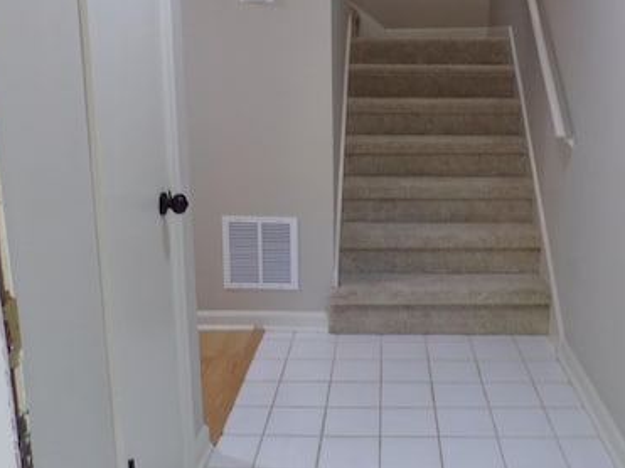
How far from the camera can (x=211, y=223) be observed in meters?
3.24

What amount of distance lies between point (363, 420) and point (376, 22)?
3.39m

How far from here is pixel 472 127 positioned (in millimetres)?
3862

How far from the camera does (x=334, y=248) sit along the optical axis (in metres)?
3.25

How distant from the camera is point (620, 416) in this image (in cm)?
214

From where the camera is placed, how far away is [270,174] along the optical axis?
313 centimetres

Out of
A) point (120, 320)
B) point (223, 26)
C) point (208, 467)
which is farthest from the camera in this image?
point (223, 26)

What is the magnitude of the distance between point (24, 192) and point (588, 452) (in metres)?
1.97

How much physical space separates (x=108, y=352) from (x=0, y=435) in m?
0.91

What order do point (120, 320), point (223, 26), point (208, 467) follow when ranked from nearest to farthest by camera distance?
point (120, 320), point (208, 467), point (223, 26)

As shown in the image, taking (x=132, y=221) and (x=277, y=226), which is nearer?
(x=132, y=221)

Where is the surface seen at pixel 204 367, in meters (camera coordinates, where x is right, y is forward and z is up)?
(-0.46, 2.99, -0.57)

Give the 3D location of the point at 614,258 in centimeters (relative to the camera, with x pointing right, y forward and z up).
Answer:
(103, 216, -9)

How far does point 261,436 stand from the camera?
245cm

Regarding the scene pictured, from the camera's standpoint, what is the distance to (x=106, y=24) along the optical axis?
1.47 metres

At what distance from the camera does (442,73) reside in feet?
13.4

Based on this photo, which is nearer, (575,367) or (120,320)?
(120,320)

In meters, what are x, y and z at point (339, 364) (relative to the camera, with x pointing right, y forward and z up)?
(0.13, 2.95, -0.57)

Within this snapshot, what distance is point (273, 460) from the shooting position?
7.57ft

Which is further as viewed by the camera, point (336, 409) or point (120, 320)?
point (336, 409)

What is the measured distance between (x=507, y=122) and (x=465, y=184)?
2.00 feet

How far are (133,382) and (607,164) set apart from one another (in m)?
1.65

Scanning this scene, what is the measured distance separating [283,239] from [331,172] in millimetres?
401
